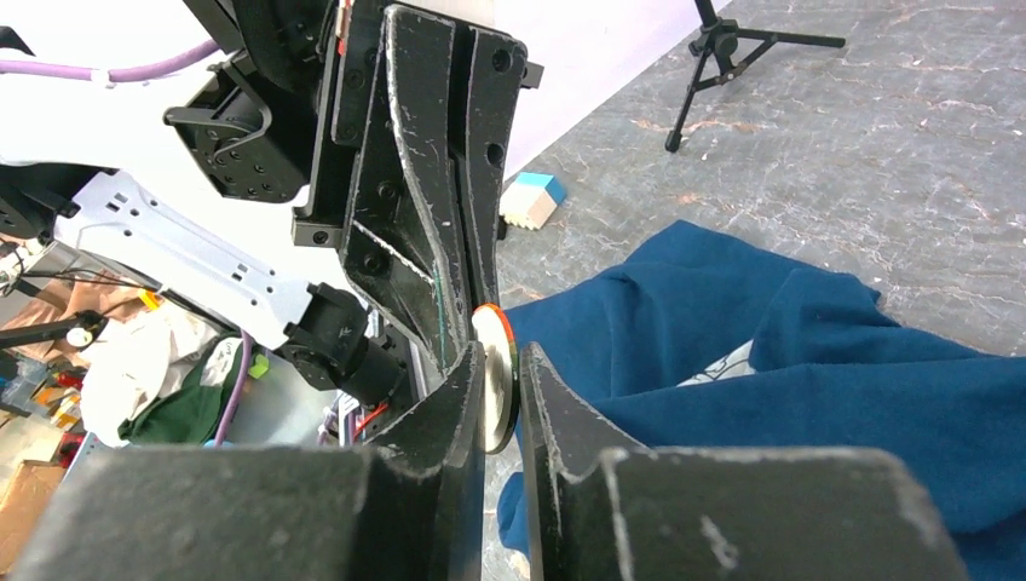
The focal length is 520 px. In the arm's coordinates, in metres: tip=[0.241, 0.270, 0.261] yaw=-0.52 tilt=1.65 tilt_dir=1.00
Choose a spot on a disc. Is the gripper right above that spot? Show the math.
Disc: pixel (493, 332)
Going straight down, the gripper lands at: (740, 579)
Offset right in the picture ~ -0.002 m
Offset up in the picture ~ 0.005 m
Picture right, in the arm's axes = (cos(yaw), sin(yaw)) = (cos(-0.52), sin(-0.52)) = (0.868, -0.497)
Picture up, in the arm's axes = (-sin(yaw), cos(yaw)) = (0.497, 0.868)
Move = offset right * picture right + offset up * picture up = -0.002 * (0.868, -0.497) + 0.005 * (0.497, 0.868) = (0.001, 0.005) m
New position = tip + move = (0.241, 0.270) + (0.001, 0.005) = (0.242, 0.275) m
Length of the move = sqrt(0.001**2 + 0.005**2) = 0.005 m
Lined up (within 0.02 m)? 0.005 < 0.02, so yes
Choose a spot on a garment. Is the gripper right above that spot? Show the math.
Garment: pixel (839, 378)
Going straight down, the gripper lands at: (740, 579)
Offset right in the picture ~ 0.091 m
Offset up in the picture ~ 0.071 m
Picture right, in the arm's axes = (cos(yaw), sin(yaw)) = (cos(-0.52), sin(-0.52)) = (0.868, -0.497)
Picture up, in the arm's axes = (-sin(yaw), cos(yaw)) = (0.497, 0.868)
Move = offset right * picture right + offset up * picture up = 0.091 * (0.868, -0.497) + 0.071 * (0.497, 0.868) = (0.114, 0.016) m
New position = tip + move = (0.241, 0.270) + (0.114, 0.016) = (0.355, 0.286) m
Length of the move = sqrt(0.114**2 + 0.016**2) = 0.115 m
Lined up (within 0.02 m)? 0.115 >= 0.02, so no
